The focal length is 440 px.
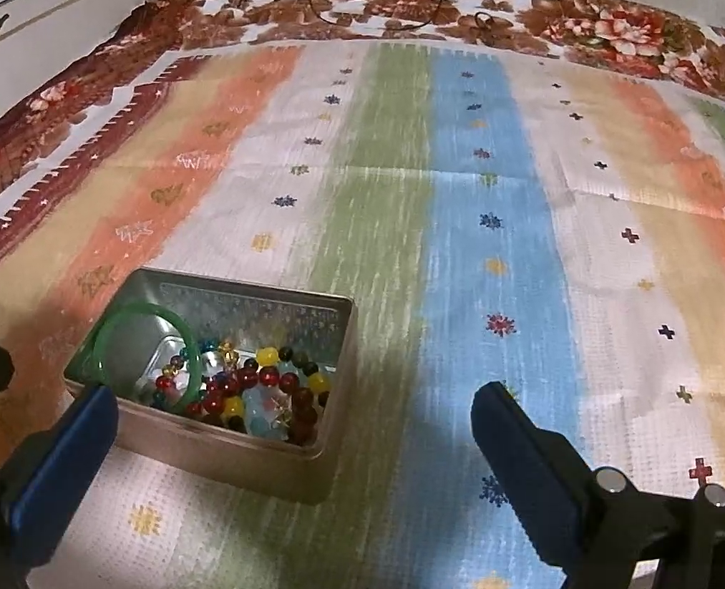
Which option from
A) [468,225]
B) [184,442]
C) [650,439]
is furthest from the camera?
[468,225]

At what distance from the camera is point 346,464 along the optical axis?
9.30 inches

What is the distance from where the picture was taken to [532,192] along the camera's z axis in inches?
15.90

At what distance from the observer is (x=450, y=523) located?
0.210m

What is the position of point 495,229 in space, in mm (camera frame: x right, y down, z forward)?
(118, -55, 373)

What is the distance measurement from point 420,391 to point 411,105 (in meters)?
0.404

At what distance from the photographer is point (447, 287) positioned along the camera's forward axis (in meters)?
0.327

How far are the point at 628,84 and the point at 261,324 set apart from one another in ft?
2.494

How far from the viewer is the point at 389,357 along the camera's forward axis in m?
0.287

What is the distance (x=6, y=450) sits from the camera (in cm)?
21.7

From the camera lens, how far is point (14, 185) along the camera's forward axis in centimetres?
44.0

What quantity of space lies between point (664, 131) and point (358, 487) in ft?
2.065

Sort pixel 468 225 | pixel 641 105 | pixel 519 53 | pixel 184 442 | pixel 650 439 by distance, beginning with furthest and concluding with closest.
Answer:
pixel 519 53
pixel 641 105
pixel 468 225
pixel 650 439
pixel 184 442

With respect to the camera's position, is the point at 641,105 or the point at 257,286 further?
the point at 641,105

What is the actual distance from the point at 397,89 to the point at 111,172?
39.7 centimetres

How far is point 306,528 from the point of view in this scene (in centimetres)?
21.0

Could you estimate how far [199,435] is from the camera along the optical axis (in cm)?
18.1

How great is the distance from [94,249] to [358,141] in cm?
30.5

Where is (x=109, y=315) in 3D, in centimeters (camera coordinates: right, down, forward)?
(-14.6, 1.4, 22.6)

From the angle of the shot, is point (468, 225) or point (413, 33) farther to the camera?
point (413, 33)

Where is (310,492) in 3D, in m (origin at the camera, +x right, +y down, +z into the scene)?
(-0.023, 0.101, 0.207)

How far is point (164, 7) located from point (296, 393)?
112.9cm

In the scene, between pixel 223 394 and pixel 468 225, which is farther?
pixel 468 225
